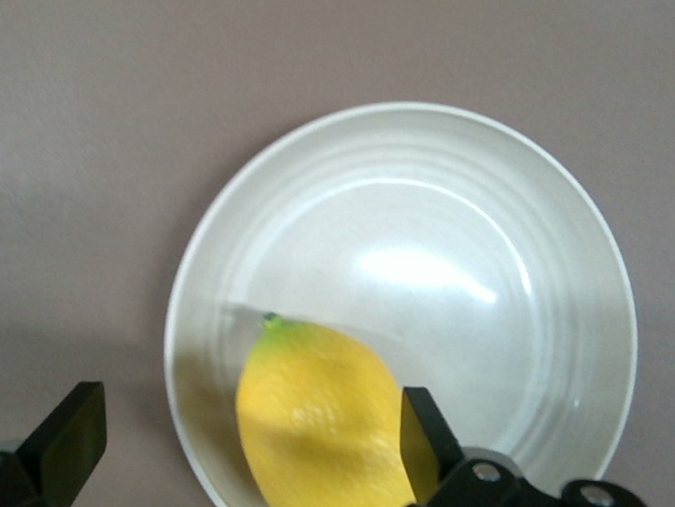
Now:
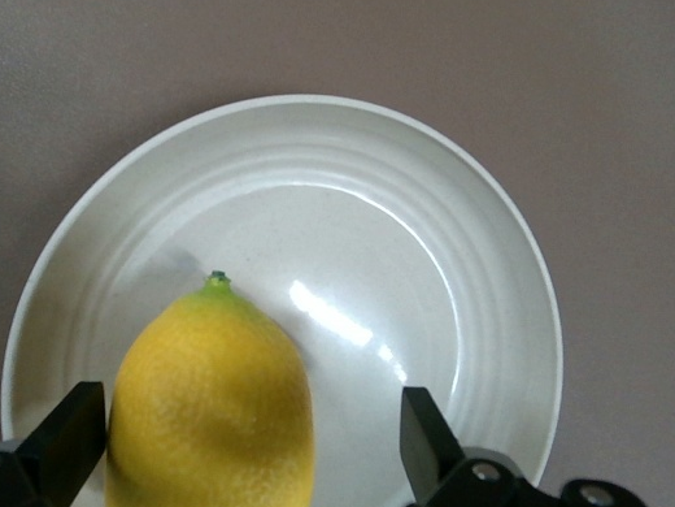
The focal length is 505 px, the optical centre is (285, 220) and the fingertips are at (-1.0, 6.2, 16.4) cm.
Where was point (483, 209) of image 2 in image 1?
[491, 145]
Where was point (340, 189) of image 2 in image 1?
[366, 182]
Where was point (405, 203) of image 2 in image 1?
[423, 167]
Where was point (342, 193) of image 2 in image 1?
[369, 184]
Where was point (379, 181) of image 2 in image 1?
[394, 160]
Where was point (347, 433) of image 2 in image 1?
[457, 375]
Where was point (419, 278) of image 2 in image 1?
[463, 223]
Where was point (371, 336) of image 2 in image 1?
[446, 285]
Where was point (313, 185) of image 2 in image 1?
[343, 189]
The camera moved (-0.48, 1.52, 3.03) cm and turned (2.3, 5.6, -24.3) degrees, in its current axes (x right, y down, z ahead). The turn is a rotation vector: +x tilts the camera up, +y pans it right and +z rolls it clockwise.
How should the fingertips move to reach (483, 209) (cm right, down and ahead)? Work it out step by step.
Same point in image 1: (491, 145)
Lens distortion: small
Without the rotation = (491, 145) rotated by (-2.3, -5.6, 24.3) degrees = (444, 245)
Parallax in x = 444 − 483 = -39 px
Pixels from centre = 444 − 285 = 159 px
Depth = (focal length × move right − pixels from centre × move ahead) / parallax = (505 × (-0.48) − 159 × 3.03) / (-39) = (-242.4 − 481.77) / (-39) = -724.17 / (-39) = 18.6 cm
Right of the camera = (x − centre x) × depth / focal length = (483 − 285) × 18.6 / 505 = 7.3 cm
Down from the camera = (y − centre y) × depth / focal length = (209 − 220) × 18.6 / 505 = -0.4 cm
Offset = (right, down, depth) − fingertips = (7.3, -0.4, 18.6) − (-1.0, 6.2, 16.4) = (8.3, -6.6, 2.2) cm
Between the fingers? no
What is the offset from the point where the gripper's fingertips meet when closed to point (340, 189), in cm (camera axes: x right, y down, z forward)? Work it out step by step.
Same point in image 1: (366, 182)
Lens distortion: small
Without the rotation = (366, 182) rotated by (-2.3, -5.6, 24.3) degrees = (321, 228)
Parallax in y = 228 − 189 = 39 px
Pixels from centre = 228 − 220 = 8 px
Depth = (focal length × move down − pixels from centre × move ahead) / parallax = (505 × 1.52 − 8 × 3.03) / 39 = (767.6 − 24.24) / 39 = 743.36 / 39 = 19.1 cm
Right of the camera = (x − centre x) × depth / focal length = (340 − 285) × 19.1 / 505 = 2.1 cm
Down from the camera = (y − centre y) × depth / focal length = (189 − 220) × 19.1 / 505 = -1.2 cm
Offset = (right, down, depth) − fingertips = (2.1, -1.2, 19.1) − (-1.0, 6.2, 16.4) = (3.1, -7.4, 2.7) cm
Between the fingers? no
